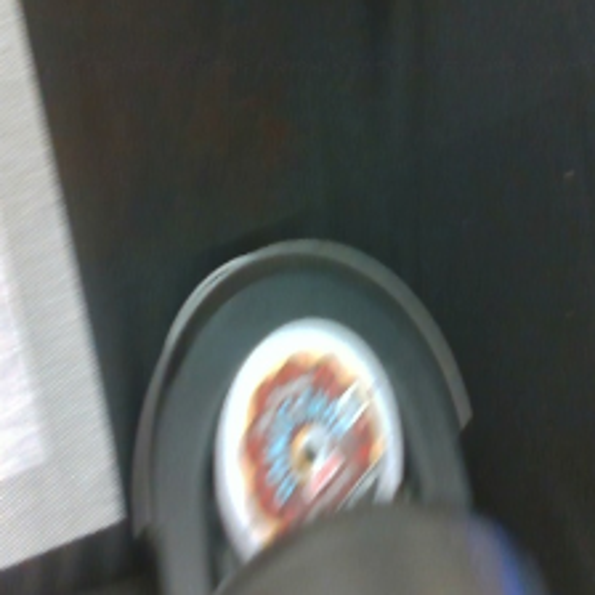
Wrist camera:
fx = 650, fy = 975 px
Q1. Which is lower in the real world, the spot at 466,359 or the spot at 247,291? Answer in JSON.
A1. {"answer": "spot at 466,359"}

